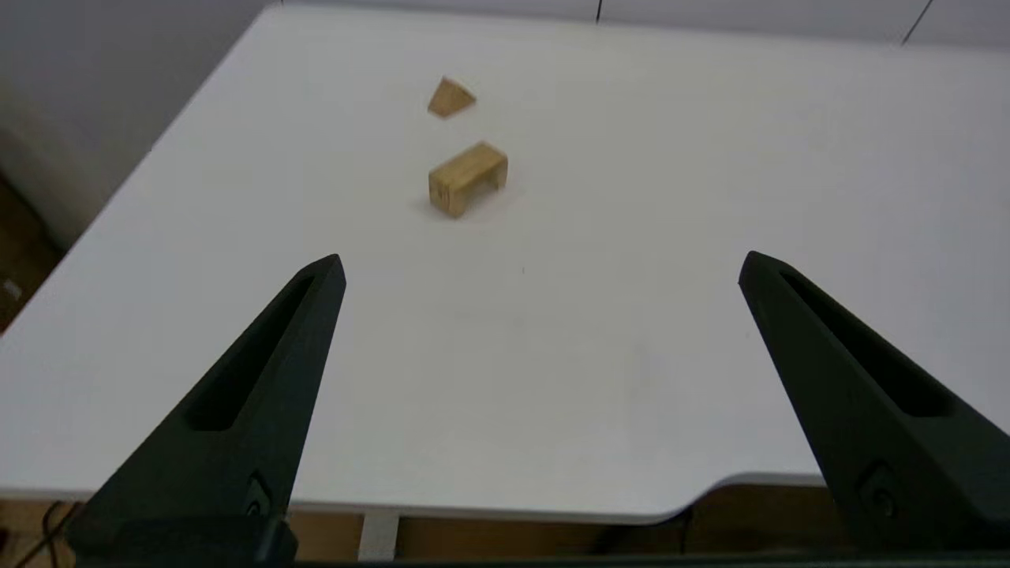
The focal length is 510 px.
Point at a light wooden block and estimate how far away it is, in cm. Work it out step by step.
Pixel: (478, 166)
Endpoints: (431, 203), (503, 153)
Apparent span = √((503 - 431)² + (203 - 153)²) = 88 px
True span ≈ 6.9 cm
Distance = focal length × true span / apparent span = 510 × 6.9 / 88 = 40.0 cm
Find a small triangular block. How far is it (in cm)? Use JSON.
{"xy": [450, 99], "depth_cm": 49.2}
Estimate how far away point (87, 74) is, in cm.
72.8
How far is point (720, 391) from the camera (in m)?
0.316
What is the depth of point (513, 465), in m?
0.279
